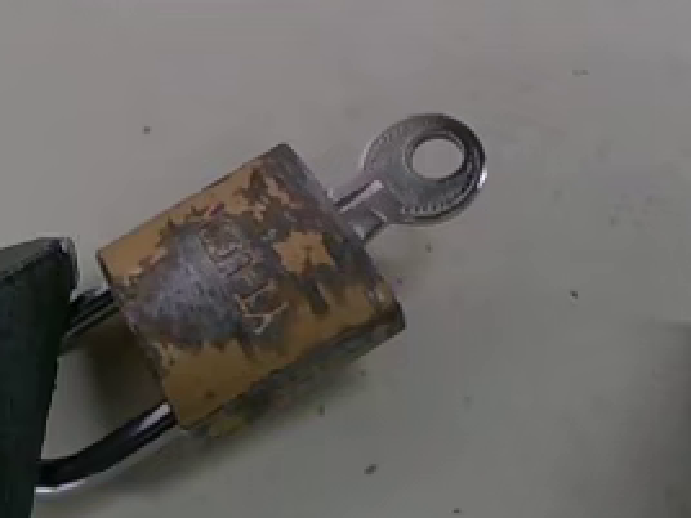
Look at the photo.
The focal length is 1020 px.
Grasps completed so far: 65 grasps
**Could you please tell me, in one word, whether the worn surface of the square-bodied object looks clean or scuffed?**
Scuffed

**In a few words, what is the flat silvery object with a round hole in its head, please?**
A key

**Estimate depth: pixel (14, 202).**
The depth is 11.9 centimetres.

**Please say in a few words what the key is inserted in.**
The padlock

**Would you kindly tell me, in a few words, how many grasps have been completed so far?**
65 grasps

